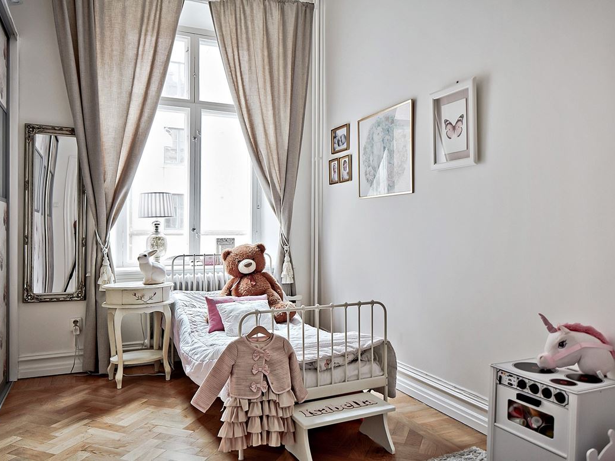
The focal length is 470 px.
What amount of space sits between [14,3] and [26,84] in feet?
1.89

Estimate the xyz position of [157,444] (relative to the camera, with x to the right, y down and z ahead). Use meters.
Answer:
(-0.80, 1.14, 2.49)

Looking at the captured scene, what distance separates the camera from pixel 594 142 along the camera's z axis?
2.07 metres

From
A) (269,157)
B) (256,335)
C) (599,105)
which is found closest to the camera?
(599,105)

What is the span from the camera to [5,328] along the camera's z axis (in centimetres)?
344

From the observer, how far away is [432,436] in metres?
2.61

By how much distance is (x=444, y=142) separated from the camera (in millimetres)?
2934

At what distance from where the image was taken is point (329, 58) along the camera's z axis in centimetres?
447

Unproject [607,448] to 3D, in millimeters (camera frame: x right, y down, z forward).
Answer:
(1112, 809, 1728)

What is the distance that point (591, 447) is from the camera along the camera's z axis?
182 centimetres

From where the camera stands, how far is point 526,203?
240cm

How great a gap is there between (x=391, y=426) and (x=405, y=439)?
0.62ft

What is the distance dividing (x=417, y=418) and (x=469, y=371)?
45 cm

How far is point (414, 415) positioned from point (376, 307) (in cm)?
93

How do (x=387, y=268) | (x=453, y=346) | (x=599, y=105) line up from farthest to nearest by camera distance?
(x=387, y=268)
(x=453, y=346)
(x=599, y=105)

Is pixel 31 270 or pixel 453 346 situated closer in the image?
pixel 453 346

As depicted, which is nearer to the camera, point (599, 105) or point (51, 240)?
point (599, 105)

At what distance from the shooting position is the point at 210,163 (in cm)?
446

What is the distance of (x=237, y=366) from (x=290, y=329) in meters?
1.03

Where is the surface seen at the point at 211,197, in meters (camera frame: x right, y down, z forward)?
(-0.92, -0.32, 4.45)

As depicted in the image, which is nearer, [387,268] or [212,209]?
[387,268]

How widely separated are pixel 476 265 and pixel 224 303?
1.77 metres

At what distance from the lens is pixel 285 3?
444 cm
